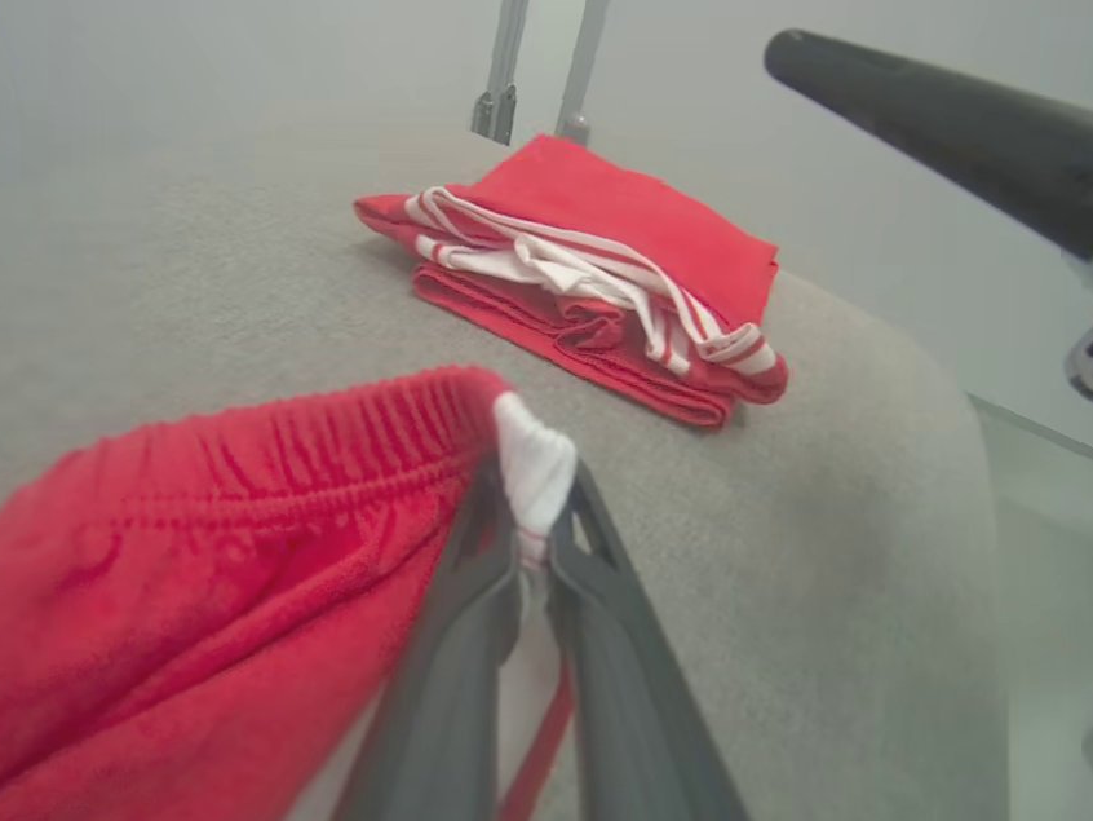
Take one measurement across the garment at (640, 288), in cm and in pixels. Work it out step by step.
Actual span ≈ 15.1 cm
Opposite edges: (435, 187), (783, 359)
Span in the image = √((783 − 435)² + (359 − 187)²) = 388 px
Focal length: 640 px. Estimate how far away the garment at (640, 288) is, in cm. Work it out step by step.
Depth = focal length × actual span / span in the image = 640 × 15.1 / 388 = 24.9 cm
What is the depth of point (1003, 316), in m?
0.82
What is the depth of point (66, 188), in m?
0.28
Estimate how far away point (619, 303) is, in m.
0.25
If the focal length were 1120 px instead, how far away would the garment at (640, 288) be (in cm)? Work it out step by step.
Depth = focal length × actual span / span in the image = 1120 × 15.1 / 388 = 43.6 cm
